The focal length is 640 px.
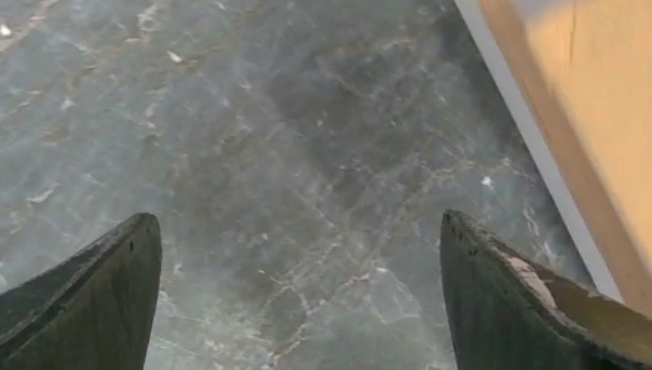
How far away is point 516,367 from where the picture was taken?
98mm

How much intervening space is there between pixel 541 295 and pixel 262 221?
20.5 cm

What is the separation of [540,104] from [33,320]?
0.814 feet

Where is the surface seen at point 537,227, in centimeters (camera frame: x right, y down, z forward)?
(9.8, 1.9, 30.3)

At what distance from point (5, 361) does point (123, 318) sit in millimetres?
46

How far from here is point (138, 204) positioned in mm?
287

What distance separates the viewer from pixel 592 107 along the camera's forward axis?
28.5 cm

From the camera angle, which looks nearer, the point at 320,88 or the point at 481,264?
the point at 481,264

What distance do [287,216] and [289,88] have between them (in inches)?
2.34

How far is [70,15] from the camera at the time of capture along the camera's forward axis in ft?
0.94

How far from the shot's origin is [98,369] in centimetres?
10.3

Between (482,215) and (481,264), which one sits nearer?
(481,264)

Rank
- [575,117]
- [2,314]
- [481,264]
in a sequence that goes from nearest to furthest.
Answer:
1. [2,314]
2. [481,264]
3. [575,117]

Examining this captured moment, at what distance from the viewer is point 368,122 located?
29.7 cm

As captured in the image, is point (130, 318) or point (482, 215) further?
point (482, 215)

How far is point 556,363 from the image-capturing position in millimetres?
84

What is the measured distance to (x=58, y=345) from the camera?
0.285 feet

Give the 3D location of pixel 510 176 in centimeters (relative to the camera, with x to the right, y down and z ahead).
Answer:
(8.6, -0.4, 30.2)

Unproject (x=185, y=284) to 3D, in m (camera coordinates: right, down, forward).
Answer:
(-0.063, 0.044, 0.288)

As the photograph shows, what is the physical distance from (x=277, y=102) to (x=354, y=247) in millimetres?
75

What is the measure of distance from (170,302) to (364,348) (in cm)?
9.0

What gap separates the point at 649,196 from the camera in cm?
28.7

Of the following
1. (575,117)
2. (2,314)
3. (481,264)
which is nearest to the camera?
(2,314)
